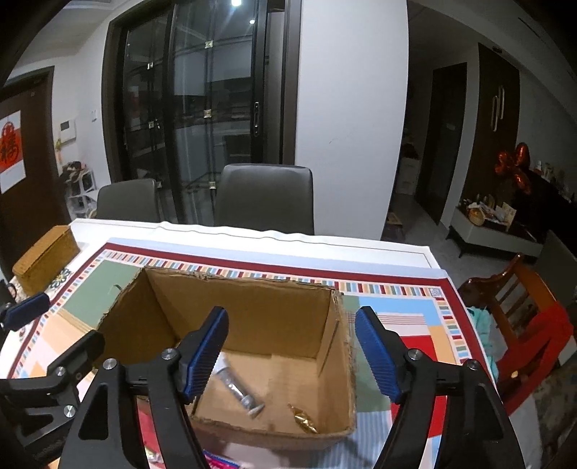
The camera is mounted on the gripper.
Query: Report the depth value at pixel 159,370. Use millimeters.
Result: Approximately 60mm
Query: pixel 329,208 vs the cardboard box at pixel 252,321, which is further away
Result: Pixel 329,208
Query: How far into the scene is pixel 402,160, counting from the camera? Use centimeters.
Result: Approximately 276.7cm
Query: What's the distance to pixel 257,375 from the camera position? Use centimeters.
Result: Approximately 26.4cm
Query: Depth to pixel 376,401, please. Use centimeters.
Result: Approximately 23.4cm
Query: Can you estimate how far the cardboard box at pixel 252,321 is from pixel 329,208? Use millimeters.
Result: Approximately 1146mm
